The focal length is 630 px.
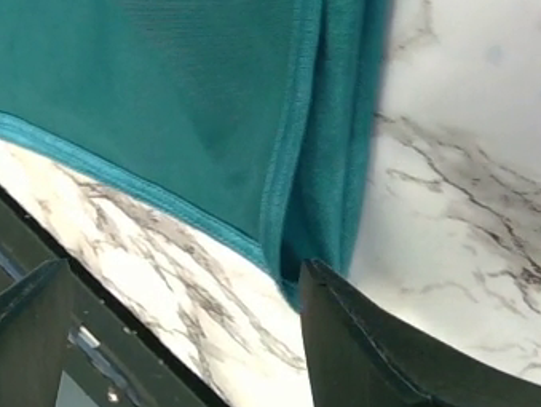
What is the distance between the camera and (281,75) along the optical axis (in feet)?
0.574

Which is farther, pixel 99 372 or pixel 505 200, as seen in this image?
pixel 99 372

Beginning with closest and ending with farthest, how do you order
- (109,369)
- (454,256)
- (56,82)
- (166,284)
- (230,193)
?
(454,256), (230,193), (56,82), (166,284), (109,369)

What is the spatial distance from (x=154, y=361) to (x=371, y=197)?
0.685ft

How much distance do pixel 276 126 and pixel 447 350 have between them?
0.107 metres

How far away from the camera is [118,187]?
0.262m

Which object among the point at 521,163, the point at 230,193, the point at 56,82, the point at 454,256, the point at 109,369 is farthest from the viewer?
the point at 109,369

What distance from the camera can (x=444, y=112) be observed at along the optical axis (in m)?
0.160

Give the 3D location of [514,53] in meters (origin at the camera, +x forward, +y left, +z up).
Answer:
(0.142, -0.053, 0.033)

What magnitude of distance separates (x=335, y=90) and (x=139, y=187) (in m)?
0.120

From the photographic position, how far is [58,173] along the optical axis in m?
0.297

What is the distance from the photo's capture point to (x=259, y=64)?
0.180m

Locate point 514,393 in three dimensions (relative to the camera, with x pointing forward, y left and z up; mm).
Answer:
(74, -27, -21)

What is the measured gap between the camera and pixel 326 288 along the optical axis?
4.86 inches

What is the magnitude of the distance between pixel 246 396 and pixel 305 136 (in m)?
0.175

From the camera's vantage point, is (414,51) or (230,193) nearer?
(414,51)

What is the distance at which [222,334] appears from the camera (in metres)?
0.284

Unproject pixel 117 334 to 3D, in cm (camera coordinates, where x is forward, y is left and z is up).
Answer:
(36.2, 9.0, -7.7)

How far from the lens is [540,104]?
145 mm

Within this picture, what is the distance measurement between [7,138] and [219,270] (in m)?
0.130

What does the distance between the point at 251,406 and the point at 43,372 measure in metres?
0.200

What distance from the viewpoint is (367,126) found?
0.172 metres

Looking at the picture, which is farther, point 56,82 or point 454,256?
point 56,82
